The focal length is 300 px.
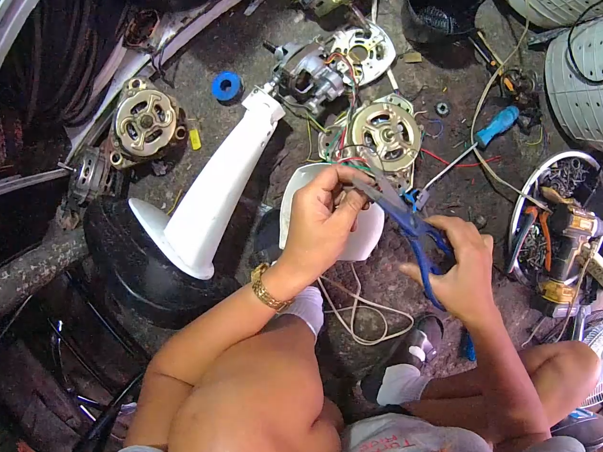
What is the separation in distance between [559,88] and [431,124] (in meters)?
0.273

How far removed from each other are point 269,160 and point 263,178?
0.115 feet

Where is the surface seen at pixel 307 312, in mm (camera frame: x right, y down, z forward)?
(8, 137, 459)

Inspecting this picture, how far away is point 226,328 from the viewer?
299 millimetres

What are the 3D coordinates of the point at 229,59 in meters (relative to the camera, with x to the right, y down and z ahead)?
(-0.146, -0.309, 0.482)

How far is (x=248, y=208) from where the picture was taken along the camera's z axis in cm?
56.4

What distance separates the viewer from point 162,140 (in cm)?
44.2

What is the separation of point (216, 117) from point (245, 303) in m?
0.367

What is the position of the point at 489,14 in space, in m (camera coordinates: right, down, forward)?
(0.355, -0.426, 0.382)

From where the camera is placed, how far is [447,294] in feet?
0.966

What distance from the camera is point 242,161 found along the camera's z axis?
40.5cm

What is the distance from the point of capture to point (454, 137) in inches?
18.32

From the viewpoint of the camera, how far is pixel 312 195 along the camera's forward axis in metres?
0.278

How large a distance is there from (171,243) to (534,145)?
2.257ft

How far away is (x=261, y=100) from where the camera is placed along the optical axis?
0.415 meters

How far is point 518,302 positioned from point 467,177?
1.167 ft

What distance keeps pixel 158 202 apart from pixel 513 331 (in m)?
0.898

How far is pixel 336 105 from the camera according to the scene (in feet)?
1.624
